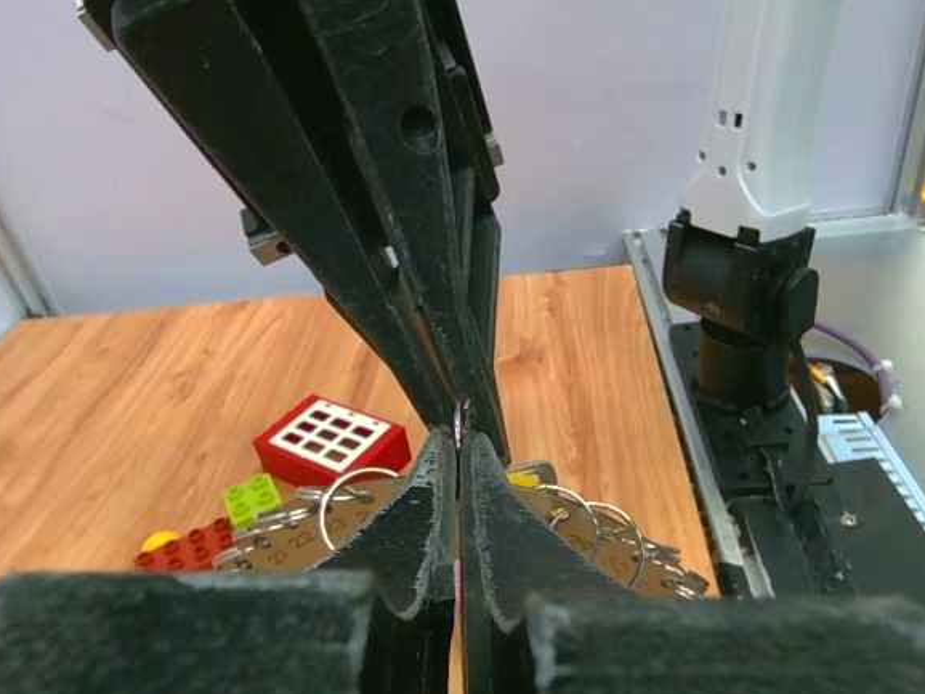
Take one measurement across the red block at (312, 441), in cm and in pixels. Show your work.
Real size: about 10.7 cm
Endpoints: (257, 452), (400, 424)
Size in the image = sqrt((400 - 257)^2 + (452 - 424)^2) = 146 px
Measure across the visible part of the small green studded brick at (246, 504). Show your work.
Real size: about 3.2 cm
Endpoints: (228, 512), (277, 491)
Size in the image = sqrt((277 - 228)^2 + (512 - 491)^2) = 53 px
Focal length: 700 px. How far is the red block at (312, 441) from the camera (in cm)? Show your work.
Distance from the camera = focal length * real size / size in the image = 700 * 10.7 / 146 = 51.3 cm
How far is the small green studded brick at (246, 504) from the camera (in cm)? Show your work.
Distance from the camera = focal length * real size / size in the image = 700 * 3.2 / 53 = 42.3 cm
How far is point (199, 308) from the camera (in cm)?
77.6
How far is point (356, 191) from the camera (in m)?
0.152
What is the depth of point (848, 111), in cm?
68.7
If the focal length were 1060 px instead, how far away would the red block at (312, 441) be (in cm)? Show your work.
Distance from the camera = focal length * real size / size in the image = 1060 * 10.7 / 146 = 77.7 cm
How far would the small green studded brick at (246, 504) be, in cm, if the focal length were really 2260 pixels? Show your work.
Distance from the camera = focal length * real size / size in the image = 2260 * 3.2 / 53 = 136.5 cm
